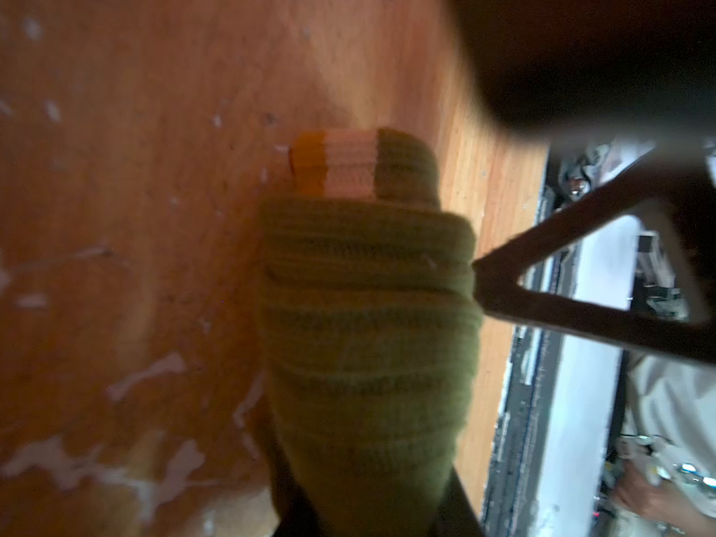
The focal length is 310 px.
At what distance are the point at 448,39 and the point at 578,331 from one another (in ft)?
0.384

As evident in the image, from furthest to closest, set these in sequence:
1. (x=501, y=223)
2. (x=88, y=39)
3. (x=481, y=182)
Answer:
1. (x=501, y=223)
2. (x=481, y=182)
3. (x=88, y=39)

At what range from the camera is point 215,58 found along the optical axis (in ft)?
0.238

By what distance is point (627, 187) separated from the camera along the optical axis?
87 millimetres

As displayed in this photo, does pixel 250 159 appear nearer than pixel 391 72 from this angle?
Yes

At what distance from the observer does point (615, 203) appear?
8.7cm

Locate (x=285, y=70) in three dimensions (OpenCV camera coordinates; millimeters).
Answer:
(-20, -51, 83)

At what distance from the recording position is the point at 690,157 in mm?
83

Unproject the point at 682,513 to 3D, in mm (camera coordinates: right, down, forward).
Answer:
(724, 513, 658)

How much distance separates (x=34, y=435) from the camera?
6.3 centimetres

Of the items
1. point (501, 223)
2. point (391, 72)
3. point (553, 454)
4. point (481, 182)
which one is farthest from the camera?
point (553, 454)

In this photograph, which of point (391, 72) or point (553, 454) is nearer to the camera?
point (391, 72)

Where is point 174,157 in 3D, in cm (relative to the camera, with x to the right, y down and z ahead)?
(-4.1, -2.3, 7.0)

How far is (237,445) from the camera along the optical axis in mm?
89

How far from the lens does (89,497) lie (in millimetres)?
70

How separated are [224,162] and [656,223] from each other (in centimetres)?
12.4

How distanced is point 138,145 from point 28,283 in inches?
1.23

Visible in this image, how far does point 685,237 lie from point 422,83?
0.317ft

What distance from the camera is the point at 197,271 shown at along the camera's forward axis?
0.251 ft

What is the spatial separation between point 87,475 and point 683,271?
0.155m

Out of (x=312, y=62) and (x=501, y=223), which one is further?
(x=501, y=223)

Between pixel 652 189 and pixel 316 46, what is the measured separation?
0.106m

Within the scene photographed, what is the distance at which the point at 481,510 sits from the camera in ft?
0.690
